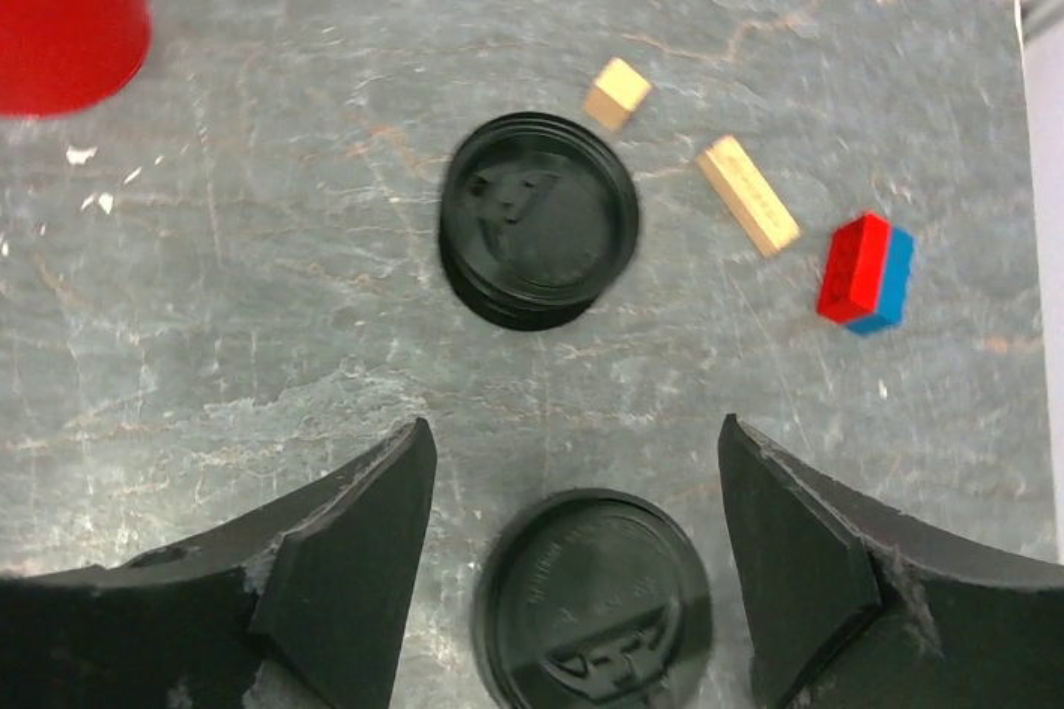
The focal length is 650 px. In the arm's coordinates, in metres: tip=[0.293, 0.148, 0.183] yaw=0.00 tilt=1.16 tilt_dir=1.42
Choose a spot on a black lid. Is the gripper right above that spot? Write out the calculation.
Black lid: at (592, 630)
Where the gripper would land: (453, 484)
Offset right in the picture ≈ 0.034 m
Offset up in the picture ≈ -0.055 m
Picture right, in the arm's axes = (cos(yaw), sin(yaw)) = (cos(0.00), sin(0.00)) = (1.000, 0.000)
Picture up, in the arm's axes = (-sin(yaw), cos(yaw)) = (0.000, 1.000)
Move = offset right * picture right + offset up * picture up = 0.034 * (1.000, 0.000) + (-0.055) * (0.000, 1.000) = (0.034, -0.055) m
Target = tip + move = (0.293, 0.148) + (0.034, -0.055) = (0.327, 0.093) m
Distance to move = sqrt(0.034^2 + (-0.055)^2) = 0.065 m
Lined up (within 0.02 m)? 0.065 >= 0.02, so no
